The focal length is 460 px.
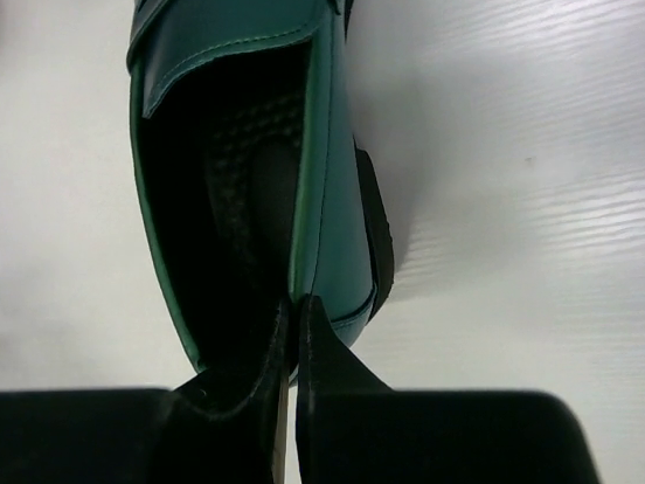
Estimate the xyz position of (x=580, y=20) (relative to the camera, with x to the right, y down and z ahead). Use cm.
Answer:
(10.2, -8.8, 18.3)

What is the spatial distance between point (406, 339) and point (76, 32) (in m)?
0.261

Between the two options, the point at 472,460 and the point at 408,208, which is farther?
the point at 408,208

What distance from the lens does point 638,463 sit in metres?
0.242

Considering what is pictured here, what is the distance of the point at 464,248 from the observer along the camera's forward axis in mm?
232

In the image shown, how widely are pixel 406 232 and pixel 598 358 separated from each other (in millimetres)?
114

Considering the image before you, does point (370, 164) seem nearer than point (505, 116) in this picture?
No

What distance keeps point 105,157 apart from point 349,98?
0.165 metres

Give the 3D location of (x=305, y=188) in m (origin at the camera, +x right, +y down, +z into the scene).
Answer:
(-0.005, -0.016, 0.138)

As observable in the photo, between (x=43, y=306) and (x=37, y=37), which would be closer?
(x=37, y=37)

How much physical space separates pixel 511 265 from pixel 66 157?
28.1cm

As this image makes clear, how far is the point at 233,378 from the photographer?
8.1 centimetres

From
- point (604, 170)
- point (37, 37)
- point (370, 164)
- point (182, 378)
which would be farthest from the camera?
point (182, 378)

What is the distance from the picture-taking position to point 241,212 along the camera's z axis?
21.3cm

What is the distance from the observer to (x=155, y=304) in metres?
0.320

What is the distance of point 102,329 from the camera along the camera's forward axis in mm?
351

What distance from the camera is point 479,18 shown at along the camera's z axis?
0.639 feet

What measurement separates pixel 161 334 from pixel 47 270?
0.107 metres

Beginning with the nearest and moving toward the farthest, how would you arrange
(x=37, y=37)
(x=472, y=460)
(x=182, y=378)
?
(x=472, y=460) < (x=37, y=37) < (x=182, y=378)

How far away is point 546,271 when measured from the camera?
223 millimetres

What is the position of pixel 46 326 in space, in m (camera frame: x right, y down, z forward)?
(-0.228, 0.070, 0.374)

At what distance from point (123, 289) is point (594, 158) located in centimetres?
29.7

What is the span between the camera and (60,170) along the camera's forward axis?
1.007ft
